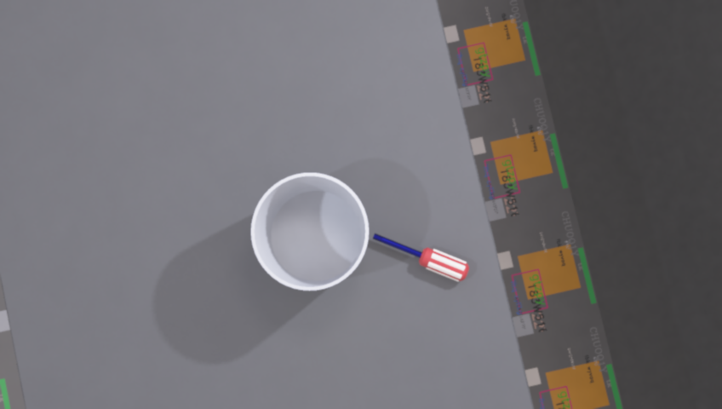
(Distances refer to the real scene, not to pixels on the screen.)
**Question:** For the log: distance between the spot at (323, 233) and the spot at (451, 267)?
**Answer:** 14.3 cm

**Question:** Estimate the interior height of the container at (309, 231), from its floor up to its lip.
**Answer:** 10.4 cm

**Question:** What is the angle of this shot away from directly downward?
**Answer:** 4 deg

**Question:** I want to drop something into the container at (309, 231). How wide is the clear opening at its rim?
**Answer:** 10.7 cm

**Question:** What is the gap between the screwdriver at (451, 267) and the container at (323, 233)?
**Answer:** 0.9 cm

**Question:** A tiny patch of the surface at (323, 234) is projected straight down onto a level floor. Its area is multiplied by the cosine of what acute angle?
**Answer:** 0 deg

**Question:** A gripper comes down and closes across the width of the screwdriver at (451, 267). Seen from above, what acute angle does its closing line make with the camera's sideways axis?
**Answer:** 64 deg

